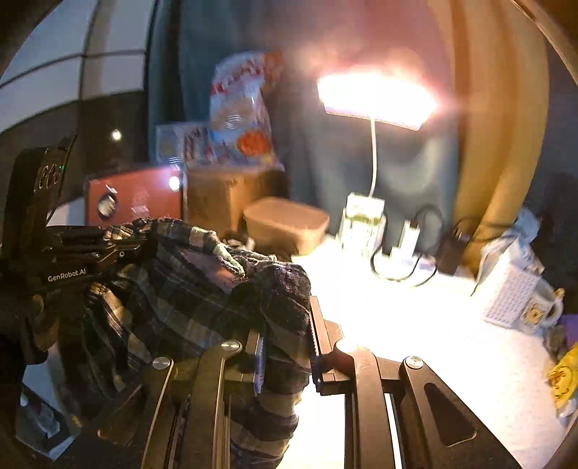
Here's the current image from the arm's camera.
Could you check if pixel <182, 169> is closer to the camera than 51 centimetres? (yes/no)
yes
How far away from the viewer does pixel <175, 72> sit? A rough figure will do. Reply in plain English.
Somewhere near 41 centimetres.
Find the distance between pixel <230, 149> and the camera. A rough figure will do. Reply in plain English.
I'd say 43 centimetres.
Which object, pixel <449, 254> or pixel <327, 433>, has more distance to the camera? Reply in plain English.
I'd go with pixel <449, 254>.
camera to pixel <344, 229> distance pls
A rough figure will do. Reply in plain English.
Roughly 39 centimetres from the viewpoint.
What depth does the camera see pixel <247, 388> at? A rough figure will do. Reply in plain English.
7 centimetres.
